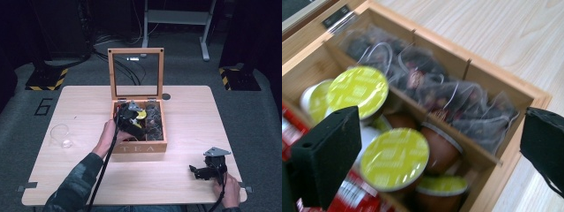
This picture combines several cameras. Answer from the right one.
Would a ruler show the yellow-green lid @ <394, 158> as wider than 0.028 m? Yes.
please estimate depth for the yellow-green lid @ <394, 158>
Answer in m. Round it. 0.15 m.
